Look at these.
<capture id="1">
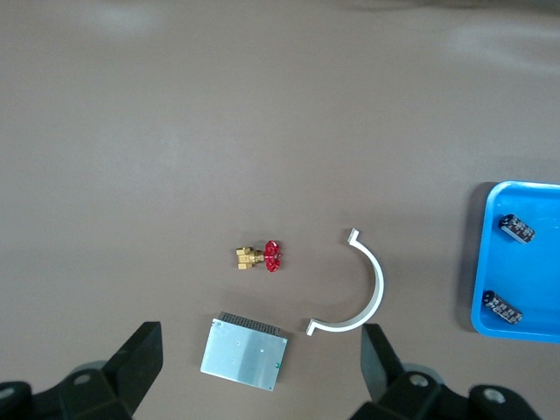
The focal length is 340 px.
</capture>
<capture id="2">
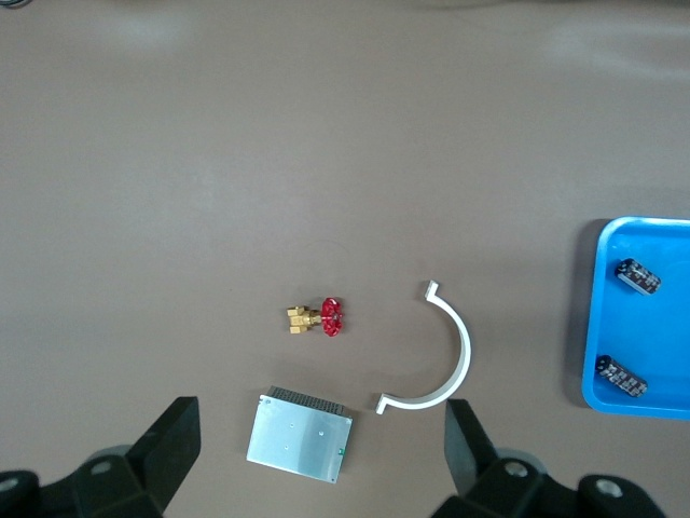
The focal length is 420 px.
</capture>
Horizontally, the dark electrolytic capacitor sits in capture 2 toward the right.
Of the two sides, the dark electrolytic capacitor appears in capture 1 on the right.
